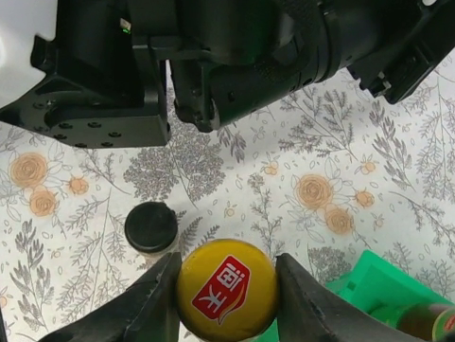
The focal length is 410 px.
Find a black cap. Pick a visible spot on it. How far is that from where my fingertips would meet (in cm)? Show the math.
Where the fingertips would meet: at (228, 258), depth ≈ 14.9 cm
Black cap: at (150, 225), depth ≈ 31.3 cm
Forward = object depth - fingertip depth = 31.3 - 14.9 = 16.4 cm
Right of the fingertips ≈ -6.0 cm
Down from the fingertips ≈ -0.6 cm
Straight-line distance = √(forward² + right² + down²) = √(16.4² + (-6.0)² + (-0.6)²) = 17.5 cm
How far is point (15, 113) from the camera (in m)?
0.188
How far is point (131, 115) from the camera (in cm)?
19.0
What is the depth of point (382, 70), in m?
0.245
